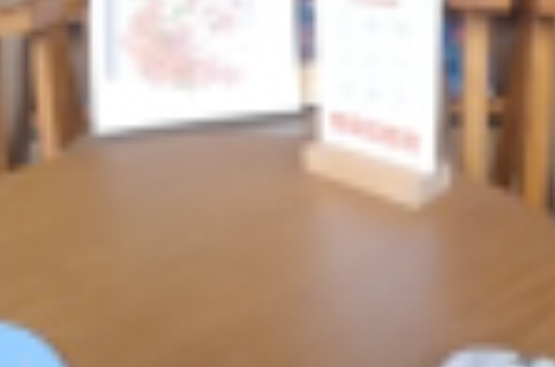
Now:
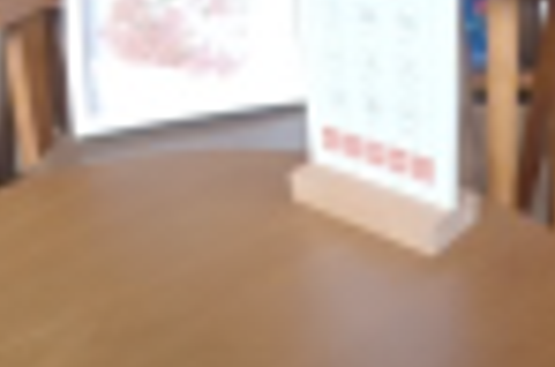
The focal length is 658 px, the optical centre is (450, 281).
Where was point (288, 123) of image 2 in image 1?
[289, 124]
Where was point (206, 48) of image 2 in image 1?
[213, 60]
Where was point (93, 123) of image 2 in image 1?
[111, 123]
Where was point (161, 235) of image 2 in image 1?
[198, 194]
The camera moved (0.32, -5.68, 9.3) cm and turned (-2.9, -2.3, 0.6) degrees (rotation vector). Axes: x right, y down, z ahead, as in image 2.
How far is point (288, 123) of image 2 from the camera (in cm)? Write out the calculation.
Same point in image 1: (289, 124)
Lens distortion: too large to triangulate
Depth ≈ 71.3 cm
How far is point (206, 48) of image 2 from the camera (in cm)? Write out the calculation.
Same point in image 1: (213, 60)
Lens distortion: too large to triangulate
Depth ≈ 71.7 cm
